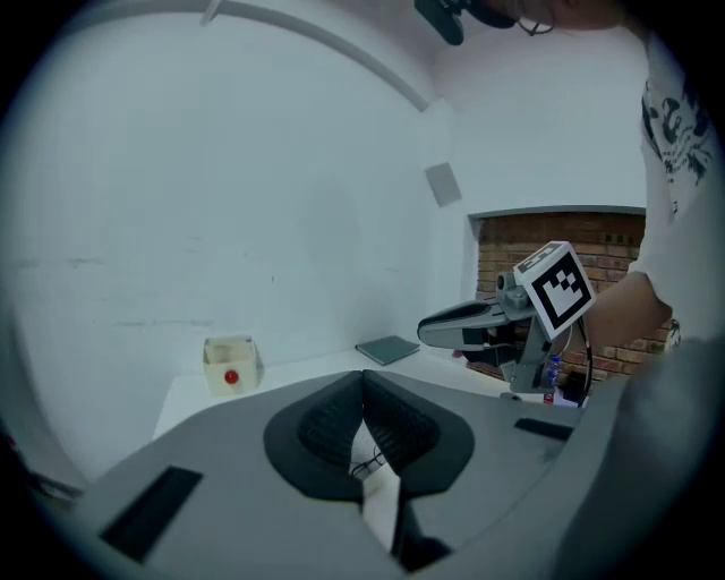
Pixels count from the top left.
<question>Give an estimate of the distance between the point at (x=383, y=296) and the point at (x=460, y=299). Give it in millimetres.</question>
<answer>The distance is about 477 millimetres.</answer>
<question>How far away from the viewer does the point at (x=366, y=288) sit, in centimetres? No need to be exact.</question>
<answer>Around 66 centimetres.</answer>
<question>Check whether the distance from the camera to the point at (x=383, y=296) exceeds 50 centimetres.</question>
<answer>Yep</answer>
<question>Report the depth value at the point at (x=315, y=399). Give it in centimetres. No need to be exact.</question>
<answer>About 7 centimetres.</answer>
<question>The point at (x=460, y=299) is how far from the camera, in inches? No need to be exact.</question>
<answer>Around 34 inches.</answer>
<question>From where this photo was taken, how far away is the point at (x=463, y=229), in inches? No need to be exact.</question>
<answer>33 inches from the camera.</answer>
